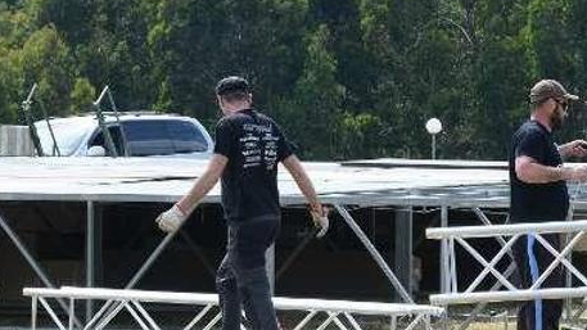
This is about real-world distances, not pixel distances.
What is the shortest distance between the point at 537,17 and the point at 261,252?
3603 centimetres

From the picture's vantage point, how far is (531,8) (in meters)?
46.9

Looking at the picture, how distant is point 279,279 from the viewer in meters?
19.1

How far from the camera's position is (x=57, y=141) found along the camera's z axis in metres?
23.7

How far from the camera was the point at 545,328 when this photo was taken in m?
11.0

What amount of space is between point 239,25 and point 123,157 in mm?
28321

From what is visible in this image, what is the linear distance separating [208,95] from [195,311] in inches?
1322

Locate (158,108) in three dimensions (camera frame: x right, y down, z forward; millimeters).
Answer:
(-3442, -1446, 50581)

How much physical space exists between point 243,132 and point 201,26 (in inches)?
1559

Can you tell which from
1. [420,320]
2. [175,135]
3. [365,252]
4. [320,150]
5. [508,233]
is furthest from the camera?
[320,150]

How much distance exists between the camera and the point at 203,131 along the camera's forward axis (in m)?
24.3

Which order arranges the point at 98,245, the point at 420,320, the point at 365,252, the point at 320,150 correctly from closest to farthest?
the point at 420,320 < the point at 98,245 < the point at 365,252 < the point at 320,150

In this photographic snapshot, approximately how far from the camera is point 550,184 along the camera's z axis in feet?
36.9

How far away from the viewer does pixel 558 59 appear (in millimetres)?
46201

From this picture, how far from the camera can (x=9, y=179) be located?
17111 mm

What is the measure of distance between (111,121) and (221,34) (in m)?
27.0

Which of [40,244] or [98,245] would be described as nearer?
[98,245]

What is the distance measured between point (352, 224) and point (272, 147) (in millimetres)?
3755

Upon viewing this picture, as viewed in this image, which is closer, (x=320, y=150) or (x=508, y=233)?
(x=508, y=233)

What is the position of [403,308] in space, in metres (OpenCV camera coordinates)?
(0.66, 0.86, 11.82)

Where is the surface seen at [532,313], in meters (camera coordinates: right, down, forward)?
(1.35, 0.84, 11.09)

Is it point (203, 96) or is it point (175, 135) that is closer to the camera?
point (175, 135)

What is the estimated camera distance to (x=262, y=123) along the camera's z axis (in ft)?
36.9
